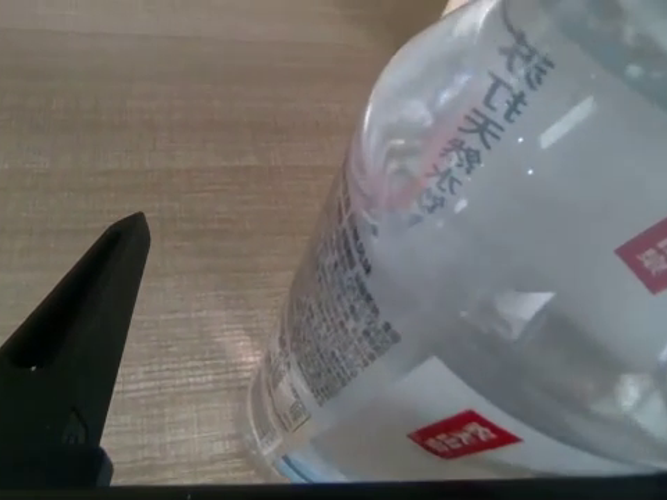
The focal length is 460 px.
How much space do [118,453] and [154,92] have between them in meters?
0.179

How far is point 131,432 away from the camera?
149 millimetres

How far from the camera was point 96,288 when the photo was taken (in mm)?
84

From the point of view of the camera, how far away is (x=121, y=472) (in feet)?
0.467

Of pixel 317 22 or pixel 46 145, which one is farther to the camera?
pixel 317 22

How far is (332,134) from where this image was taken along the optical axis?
0.826ft

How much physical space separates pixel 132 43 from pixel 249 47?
69 mm

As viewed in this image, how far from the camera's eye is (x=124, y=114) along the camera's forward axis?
21.9 centimetres

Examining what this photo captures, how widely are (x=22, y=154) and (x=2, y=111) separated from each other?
0.100 ft

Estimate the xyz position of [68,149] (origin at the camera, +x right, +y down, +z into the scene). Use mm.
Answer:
(-126, -48, 200)

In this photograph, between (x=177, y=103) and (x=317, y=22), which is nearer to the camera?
(x=177, y=103)

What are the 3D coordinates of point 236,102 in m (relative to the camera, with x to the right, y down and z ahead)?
(-0.054, -0.083, 0.245)

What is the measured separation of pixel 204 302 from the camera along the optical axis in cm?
18.1

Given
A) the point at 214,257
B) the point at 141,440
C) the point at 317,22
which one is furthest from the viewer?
the point at 317,22

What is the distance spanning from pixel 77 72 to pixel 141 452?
19.5cm

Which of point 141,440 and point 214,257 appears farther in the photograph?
point 214,257

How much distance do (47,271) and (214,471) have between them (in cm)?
10.1

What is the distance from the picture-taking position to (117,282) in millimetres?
91

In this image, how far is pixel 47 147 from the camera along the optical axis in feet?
0.646

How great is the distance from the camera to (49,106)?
209 millimetres

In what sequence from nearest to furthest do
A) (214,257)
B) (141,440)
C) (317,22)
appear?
1. (141,440)
2. (214,257)
3. (317,22)

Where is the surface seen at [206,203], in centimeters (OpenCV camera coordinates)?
(-6.0, -2.2, 20.5)
